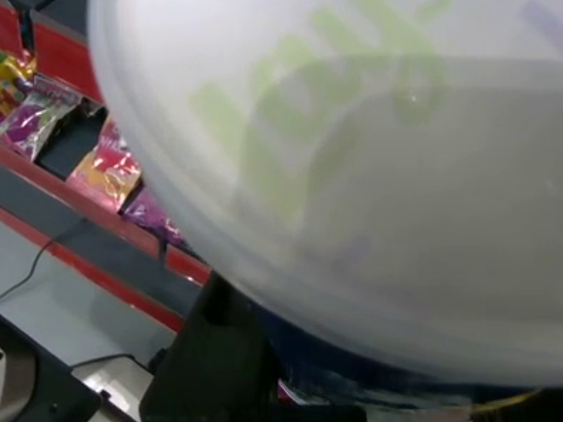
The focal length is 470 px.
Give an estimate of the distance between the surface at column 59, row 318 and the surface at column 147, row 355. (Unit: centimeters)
24.0 cm
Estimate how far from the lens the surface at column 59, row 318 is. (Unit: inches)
46.8 in
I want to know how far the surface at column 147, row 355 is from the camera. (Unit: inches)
44.9 in
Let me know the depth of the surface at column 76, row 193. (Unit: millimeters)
792 mm
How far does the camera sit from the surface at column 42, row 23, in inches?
14.6 in
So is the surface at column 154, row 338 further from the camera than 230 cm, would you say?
no
